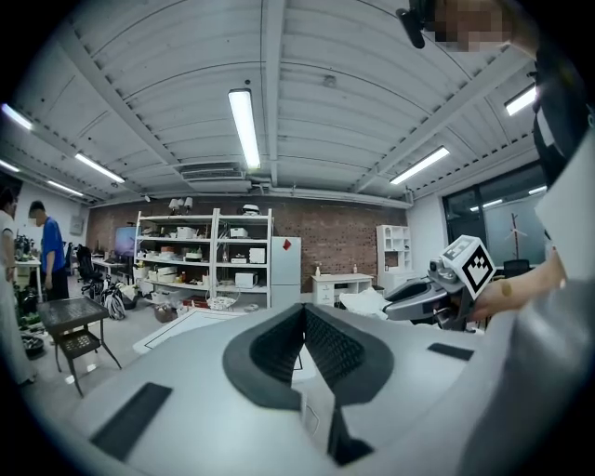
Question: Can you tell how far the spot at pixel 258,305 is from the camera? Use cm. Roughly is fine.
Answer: 250

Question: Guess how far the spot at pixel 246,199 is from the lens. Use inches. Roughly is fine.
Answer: 117

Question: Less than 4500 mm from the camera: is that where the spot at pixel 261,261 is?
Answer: Yes

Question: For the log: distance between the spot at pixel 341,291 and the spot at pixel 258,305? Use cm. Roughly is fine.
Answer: 177

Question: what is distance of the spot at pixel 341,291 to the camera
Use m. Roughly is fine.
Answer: 2.92

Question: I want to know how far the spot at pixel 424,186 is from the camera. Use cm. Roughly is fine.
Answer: 281

